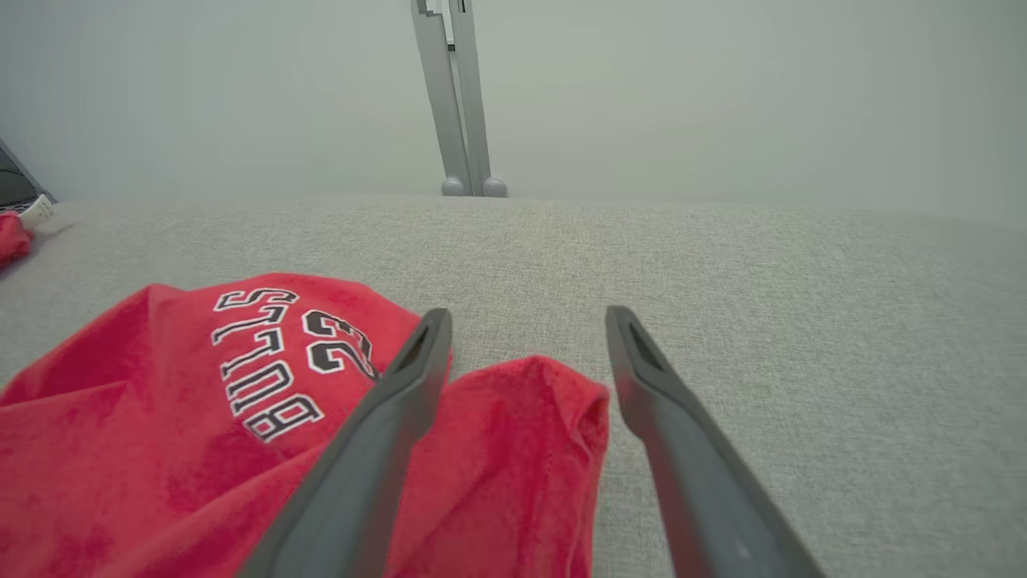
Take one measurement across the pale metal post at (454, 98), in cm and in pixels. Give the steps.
True size: about 7.7 cm
Edges: (430, 103), (481, 94)
Apparent size = sqrt((481 - 430)^2 + (103 - 94)^2) = 52 px
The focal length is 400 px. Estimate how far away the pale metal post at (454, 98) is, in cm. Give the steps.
Depth = focal length * true size / apparent size = 400 * 7.7 / 52 = 59.2 cm
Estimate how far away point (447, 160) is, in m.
0.636
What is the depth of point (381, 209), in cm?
33.4
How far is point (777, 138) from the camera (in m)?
0.528
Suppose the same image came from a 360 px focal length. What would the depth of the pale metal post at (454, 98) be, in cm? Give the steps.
Depth = focal length * true size / apparent size = 360 * 7.7 / 52 = 53.3 cm
